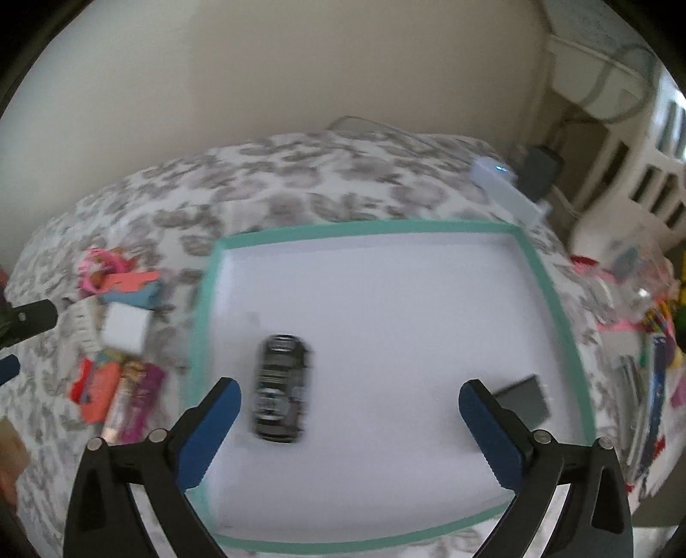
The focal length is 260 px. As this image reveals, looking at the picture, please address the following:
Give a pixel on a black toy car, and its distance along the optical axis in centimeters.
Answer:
(281,388), 14.6 centimeters

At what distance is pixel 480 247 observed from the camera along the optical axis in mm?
239

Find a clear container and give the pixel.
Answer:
(634, 283)

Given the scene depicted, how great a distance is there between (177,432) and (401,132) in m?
0.458

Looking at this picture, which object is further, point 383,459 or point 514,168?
point 514,168

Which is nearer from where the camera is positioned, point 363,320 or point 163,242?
point 363,320

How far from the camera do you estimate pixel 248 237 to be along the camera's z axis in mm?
207

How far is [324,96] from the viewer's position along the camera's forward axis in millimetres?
337

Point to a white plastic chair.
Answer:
[643, 171]

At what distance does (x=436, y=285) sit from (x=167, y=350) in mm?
241

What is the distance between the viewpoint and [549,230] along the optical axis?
26.5 cm

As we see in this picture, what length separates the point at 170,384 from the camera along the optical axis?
173 millimetres

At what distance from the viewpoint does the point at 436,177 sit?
0.984 ft

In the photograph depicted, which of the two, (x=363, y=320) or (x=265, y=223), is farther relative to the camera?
(x=265, y=223)

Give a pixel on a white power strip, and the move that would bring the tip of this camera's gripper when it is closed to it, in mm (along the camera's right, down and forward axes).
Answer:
(504, 189), offset (196, -179, 137)

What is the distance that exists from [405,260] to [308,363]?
0.400 feet

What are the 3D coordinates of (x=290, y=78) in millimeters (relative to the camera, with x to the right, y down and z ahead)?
(-92, -357, 301)

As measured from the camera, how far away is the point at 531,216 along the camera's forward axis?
0.831ft

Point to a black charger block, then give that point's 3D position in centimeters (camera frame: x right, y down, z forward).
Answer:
(525, 396), at (12.0, 6.3, 14.0)

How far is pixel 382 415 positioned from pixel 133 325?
0.702 ft

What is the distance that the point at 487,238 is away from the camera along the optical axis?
0.234 meters

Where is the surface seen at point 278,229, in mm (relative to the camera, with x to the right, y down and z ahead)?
(-57, -60, 208)
